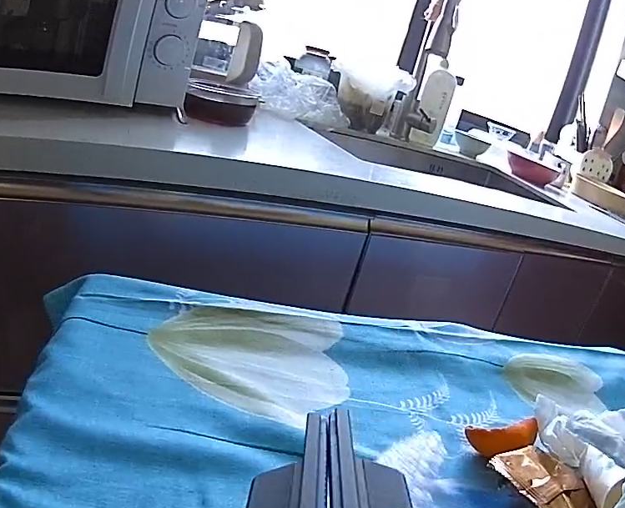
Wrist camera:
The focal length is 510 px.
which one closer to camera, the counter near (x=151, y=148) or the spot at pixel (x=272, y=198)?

counter near (x=151, y=148)

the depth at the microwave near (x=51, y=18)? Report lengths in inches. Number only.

23.8

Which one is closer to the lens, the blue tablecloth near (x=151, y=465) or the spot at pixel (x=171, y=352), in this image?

blue tablecloth near (x=151, y=465)

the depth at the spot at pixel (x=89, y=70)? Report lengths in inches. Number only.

25.6

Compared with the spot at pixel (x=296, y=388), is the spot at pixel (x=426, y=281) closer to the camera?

No

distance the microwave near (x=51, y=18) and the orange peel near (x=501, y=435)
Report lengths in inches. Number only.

29.1

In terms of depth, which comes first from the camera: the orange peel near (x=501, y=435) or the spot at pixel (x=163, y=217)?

orange peel near (x=501, y=435)

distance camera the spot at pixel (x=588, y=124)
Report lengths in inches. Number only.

63.0

